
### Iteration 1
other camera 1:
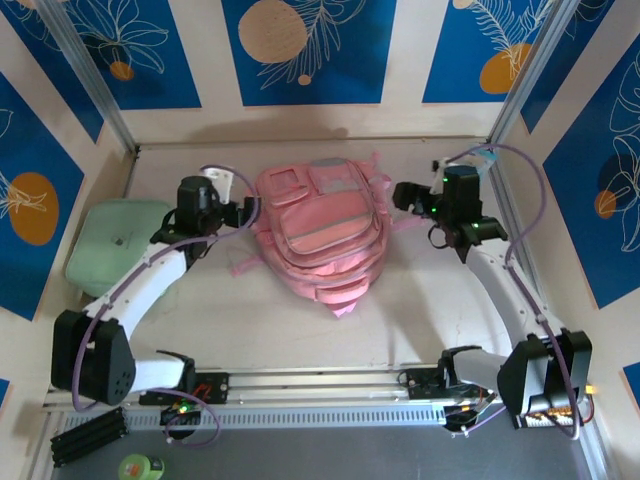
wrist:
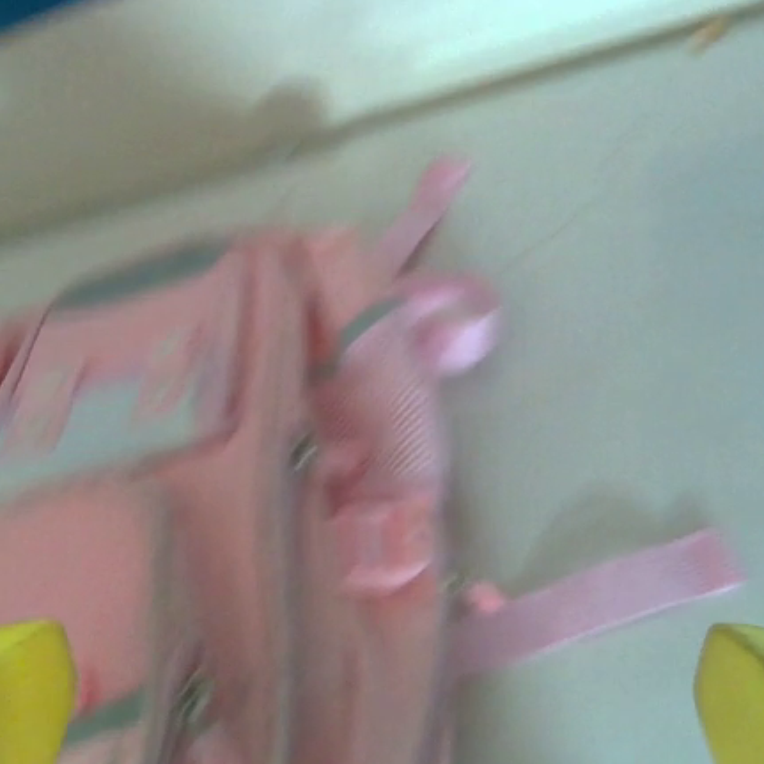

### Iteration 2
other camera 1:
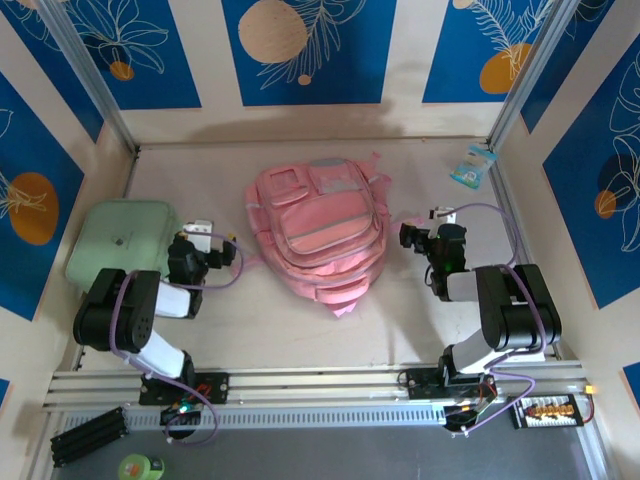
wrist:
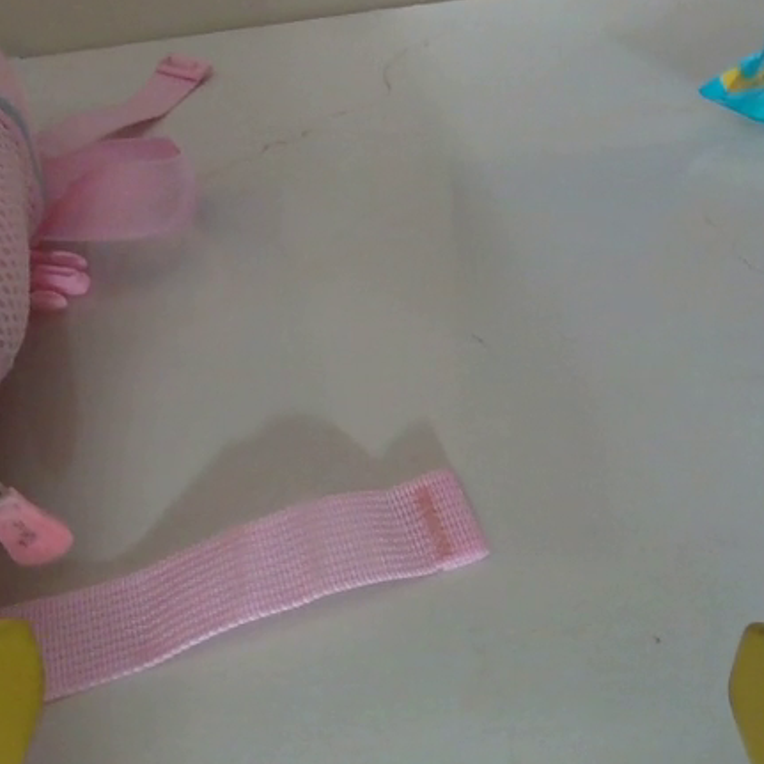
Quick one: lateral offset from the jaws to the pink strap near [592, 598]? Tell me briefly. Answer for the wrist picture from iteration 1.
90 mm to the right, roughly.
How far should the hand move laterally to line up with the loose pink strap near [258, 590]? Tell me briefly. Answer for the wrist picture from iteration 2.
Roughly 30 mm to the left.
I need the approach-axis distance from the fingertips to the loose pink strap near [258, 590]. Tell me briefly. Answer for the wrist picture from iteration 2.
Approximately 61 mm.
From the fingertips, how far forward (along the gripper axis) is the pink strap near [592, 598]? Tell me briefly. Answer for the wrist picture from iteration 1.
The pink strap near [592, 598] is 160 mm ahead.
